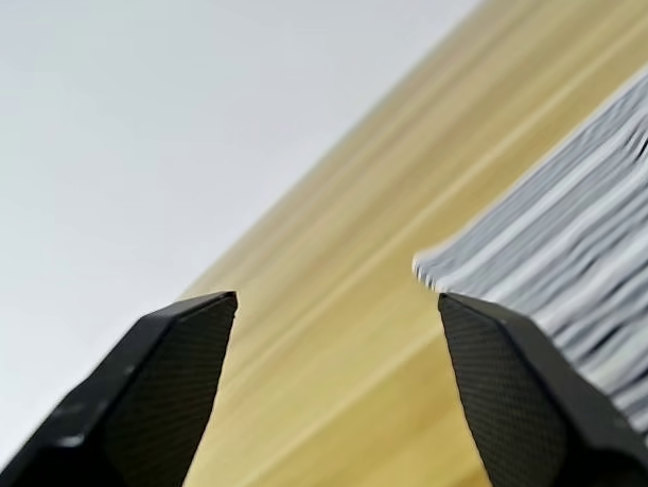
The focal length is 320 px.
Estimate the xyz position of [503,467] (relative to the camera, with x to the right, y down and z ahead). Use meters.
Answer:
(0.037, 0.046, 0.062)

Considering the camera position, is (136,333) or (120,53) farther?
(120,53)

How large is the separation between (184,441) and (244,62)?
575 mm

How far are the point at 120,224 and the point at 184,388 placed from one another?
0.624 meters

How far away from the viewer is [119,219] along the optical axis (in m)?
0.588

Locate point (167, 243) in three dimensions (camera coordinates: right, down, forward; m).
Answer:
(-0.298, 0.001, 0.618)

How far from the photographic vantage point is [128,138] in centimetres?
54.7

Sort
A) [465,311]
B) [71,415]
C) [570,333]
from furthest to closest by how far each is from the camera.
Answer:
[570,333] > [465,311] > [71,415]

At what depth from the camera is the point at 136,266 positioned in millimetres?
623

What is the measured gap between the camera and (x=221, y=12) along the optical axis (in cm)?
50.3

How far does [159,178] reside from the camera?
0.575 m

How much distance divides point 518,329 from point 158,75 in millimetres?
614

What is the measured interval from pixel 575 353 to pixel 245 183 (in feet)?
1.805

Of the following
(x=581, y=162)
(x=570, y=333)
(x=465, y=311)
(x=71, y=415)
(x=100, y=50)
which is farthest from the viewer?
(x=100, y=50)

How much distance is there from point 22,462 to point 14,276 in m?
0.731

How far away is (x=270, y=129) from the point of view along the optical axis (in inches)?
22.59

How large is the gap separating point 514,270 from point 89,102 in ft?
2.076

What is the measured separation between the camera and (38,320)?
60.3cm

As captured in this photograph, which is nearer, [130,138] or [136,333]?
[136,333]

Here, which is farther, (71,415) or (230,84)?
(230,84)

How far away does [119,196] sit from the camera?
57.5cm

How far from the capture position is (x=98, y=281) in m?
0.613

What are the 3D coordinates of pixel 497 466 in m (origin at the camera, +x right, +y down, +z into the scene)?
(0.037, 0.047, 0.064)
